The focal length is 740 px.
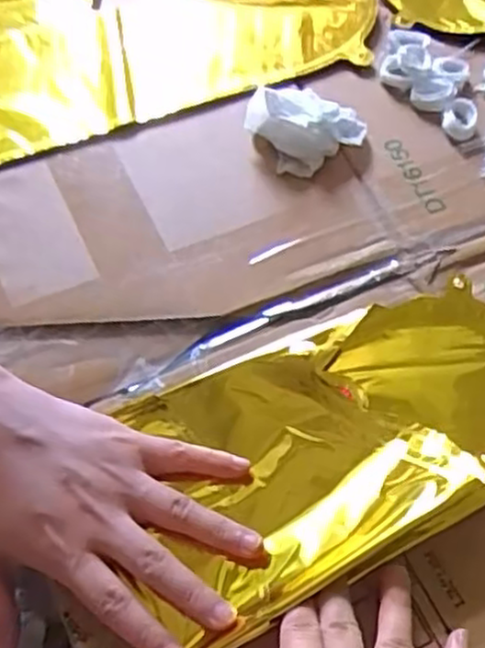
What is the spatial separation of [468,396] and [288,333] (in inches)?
4.12

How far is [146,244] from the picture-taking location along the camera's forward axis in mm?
457

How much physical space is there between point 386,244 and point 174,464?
0.192 m

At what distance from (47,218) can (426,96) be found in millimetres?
261

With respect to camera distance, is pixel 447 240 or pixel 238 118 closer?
pixel 447 240

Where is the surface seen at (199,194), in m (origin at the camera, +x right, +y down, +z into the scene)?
(-0.024, -0.076, 0.477)

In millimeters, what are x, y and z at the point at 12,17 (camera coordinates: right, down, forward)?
(-153, -202, 567)

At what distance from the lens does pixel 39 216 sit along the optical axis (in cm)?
47.4

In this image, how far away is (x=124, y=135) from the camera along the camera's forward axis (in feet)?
1.653

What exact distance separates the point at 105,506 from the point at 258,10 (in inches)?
14.90

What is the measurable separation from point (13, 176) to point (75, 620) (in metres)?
0.278

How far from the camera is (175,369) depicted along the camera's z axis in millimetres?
413

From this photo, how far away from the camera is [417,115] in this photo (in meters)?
0.516

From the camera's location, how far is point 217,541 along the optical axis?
1.129 ft

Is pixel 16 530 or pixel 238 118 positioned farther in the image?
pixel 238 118

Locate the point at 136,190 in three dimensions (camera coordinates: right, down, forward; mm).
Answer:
(-62, -77, 478)

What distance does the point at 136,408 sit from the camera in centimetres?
39.3

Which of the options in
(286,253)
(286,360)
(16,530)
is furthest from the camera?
(286,253)

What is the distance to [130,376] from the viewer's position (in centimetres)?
41.2

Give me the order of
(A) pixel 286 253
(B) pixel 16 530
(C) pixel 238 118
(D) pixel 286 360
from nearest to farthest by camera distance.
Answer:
(B) pixel 16 530, (D) pixel 286 360, (A) pixel 286 253, (C) pixel 238 118

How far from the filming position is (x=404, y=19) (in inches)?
22.43

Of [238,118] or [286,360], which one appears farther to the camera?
[238,118]

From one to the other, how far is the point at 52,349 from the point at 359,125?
23.8cm
